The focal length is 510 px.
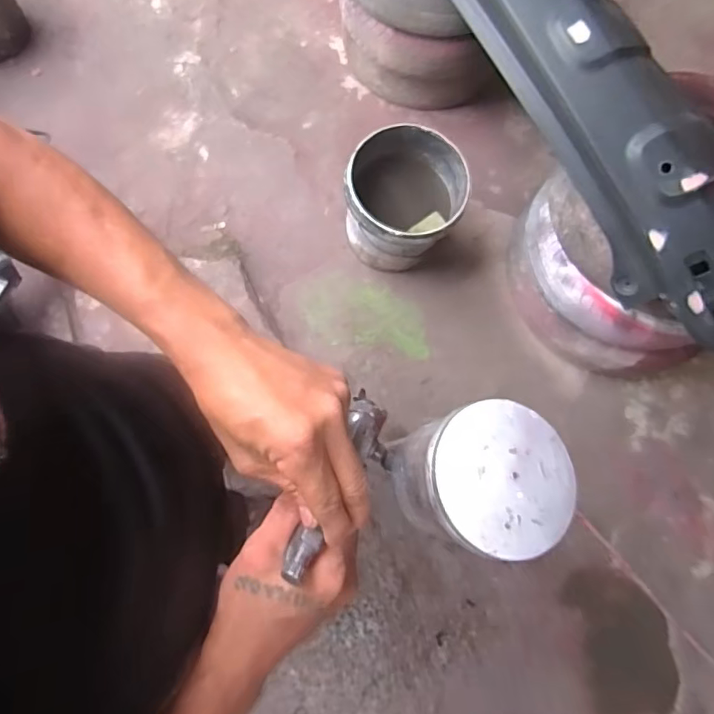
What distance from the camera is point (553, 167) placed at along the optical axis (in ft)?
4.798

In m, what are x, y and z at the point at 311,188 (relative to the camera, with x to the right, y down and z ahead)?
(-0.145, -0.533, 1.527)

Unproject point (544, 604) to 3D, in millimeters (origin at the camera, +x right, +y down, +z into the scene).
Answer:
(479, 621, 1434)

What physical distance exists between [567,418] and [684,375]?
0.368m

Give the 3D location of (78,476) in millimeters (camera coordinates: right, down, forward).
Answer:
(-207, 85, 385)

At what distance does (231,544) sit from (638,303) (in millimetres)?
1020

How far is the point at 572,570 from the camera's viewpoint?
1480mm

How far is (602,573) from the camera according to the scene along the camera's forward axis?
1.467 m

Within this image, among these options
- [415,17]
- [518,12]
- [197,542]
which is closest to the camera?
[197,542]

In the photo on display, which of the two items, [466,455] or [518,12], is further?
[518,12]

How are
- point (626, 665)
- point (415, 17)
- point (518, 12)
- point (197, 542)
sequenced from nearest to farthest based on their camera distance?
point (197, 542)
point (518, 12)
point (415, 17)
point (626, 665)

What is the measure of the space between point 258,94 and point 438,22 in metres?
0.662

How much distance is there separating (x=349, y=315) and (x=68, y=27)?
1.331m

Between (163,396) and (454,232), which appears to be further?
(454,232)

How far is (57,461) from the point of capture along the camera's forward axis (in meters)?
0.380

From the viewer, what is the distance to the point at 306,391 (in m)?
0.310

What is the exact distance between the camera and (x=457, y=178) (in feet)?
4.097

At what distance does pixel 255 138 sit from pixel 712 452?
1636 millimetres

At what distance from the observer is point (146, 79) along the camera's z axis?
153.5 centimetres

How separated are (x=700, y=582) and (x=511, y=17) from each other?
149.4 cm

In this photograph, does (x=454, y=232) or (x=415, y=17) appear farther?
(x=454, y=232)

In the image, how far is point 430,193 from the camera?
140.6 centimetres

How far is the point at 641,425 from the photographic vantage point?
1.533 m
